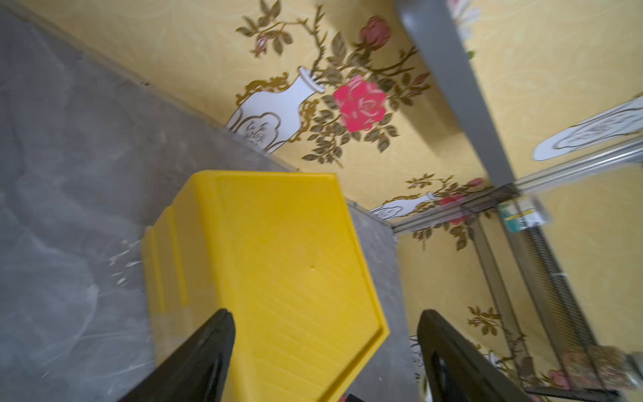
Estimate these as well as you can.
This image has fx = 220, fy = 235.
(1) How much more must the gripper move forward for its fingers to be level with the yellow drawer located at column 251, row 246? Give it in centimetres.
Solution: Approximately 8.5 cm.
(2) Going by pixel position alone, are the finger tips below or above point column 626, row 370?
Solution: The finger tips appear above point column 626, row 370 in the picture.
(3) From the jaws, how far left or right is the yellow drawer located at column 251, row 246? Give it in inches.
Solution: Looks like 2.3 in left.
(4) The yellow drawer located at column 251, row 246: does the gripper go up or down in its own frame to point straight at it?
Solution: It's down.
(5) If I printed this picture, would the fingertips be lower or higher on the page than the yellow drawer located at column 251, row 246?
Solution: In the picture, the fingertips appear lower than the yellow drawer located at column 251, row 246.
